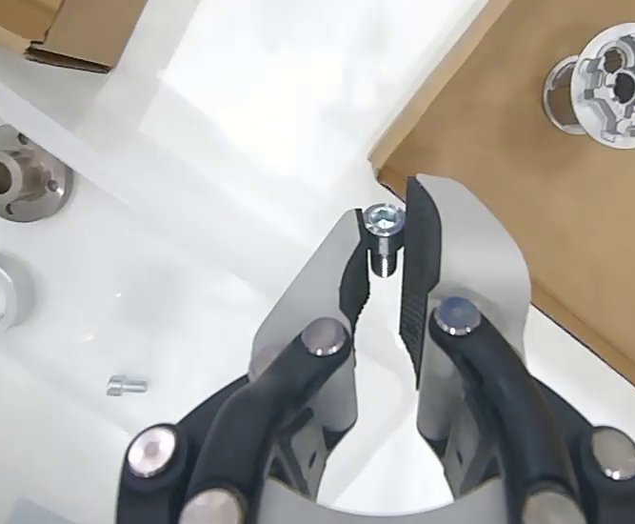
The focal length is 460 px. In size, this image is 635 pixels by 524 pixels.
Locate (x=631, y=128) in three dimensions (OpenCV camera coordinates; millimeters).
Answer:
(149, -60, 190)

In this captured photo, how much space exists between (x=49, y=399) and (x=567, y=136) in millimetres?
366

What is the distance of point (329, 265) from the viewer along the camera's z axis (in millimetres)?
108

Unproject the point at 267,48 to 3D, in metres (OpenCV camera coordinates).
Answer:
(-0.031, -0.117, 0.251)

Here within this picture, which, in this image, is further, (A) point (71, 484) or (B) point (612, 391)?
(A) point (71, 484)

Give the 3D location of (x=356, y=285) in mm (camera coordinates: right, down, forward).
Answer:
(9, 6, 110)

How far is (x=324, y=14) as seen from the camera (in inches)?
9.50

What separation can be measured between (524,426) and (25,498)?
1.317ft

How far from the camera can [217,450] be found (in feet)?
0.245

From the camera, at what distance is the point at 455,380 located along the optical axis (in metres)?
0.084

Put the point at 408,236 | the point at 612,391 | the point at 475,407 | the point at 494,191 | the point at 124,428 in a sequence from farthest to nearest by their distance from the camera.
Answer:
the point at 124,428 > the point at 612,391 > the point at 494,191 > the point at 408,236 > the point at 475,407

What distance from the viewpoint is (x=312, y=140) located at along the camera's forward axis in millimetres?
265

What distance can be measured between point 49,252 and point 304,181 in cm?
15.9

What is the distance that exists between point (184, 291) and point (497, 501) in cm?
26.4

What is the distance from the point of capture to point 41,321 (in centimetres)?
32.2

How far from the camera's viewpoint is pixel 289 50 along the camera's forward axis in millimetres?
250

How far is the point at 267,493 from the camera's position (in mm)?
70

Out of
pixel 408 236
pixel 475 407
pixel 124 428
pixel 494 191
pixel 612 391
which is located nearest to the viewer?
pixel 475 407

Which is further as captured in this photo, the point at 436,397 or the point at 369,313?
the point at 369,313

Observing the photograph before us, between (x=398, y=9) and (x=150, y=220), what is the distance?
0.190 m

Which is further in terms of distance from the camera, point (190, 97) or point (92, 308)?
point (92, 308)

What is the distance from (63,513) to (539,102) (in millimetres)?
417

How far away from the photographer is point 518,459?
66 mm
